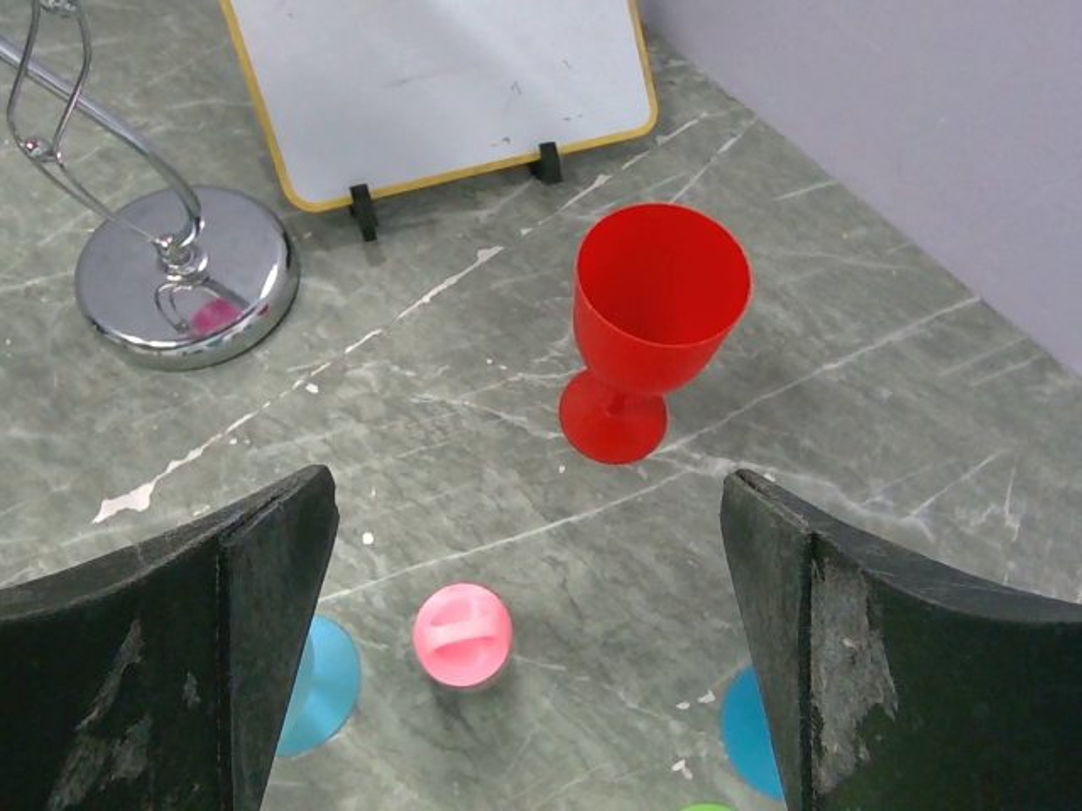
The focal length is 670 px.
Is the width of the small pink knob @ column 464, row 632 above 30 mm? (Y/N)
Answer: Y
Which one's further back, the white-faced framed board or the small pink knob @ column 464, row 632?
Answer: white-faced framed board
